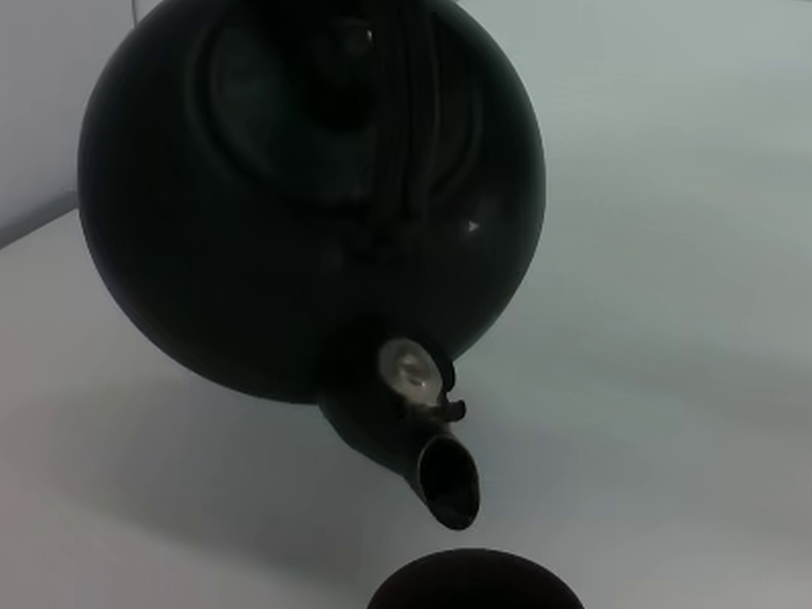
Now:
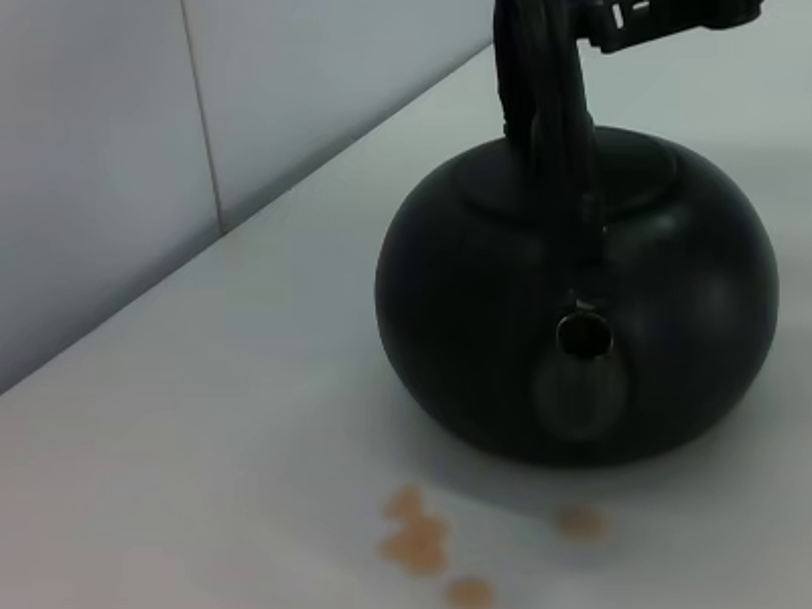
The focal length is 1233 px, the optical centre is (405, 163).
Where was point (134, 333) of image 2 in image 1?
[49, 252]
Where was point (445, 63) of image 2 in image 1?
hidden
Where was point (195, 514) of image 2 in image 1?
[95, 425]
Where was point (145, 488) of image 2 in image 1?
[46, 397]
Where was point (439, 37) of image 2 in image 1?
out of view
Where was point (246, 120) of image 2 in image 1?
hidden
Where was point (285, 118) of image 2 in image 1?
hidden
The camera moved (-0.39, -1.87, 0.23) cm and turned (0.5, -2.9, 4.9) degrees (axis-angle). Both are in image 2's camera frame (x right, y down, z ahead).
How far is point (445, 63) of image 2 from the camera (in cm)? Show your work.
Same point in image 1: hidden, so can't triangulate
Estimated depth ≈ 78.9 cm
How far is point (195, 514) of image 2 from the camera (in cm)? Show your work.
Same point in image 1: (95, 425)
Lens distortion: small
Without the rotation = (95, 425) rotated by (-0.5, 2.9, -4.9) degrees = (184, 456)
Shift in y = 456 − 514 = -58 px
Pixels from centre = 456 − 163 = 293 px
Depth = (focal length × move down − pixels from centre × move ahead) / shift = (1233 × (-1.87) − 293 × 0.23) / (-58) = (-2305.71 − 67.39) / (-58) = -2373.1 / (-58) = 40.9 cm
